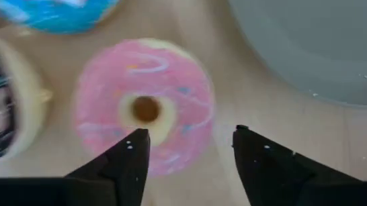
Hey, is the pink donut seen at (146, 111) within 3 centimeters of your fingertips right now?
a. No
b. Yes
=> a.
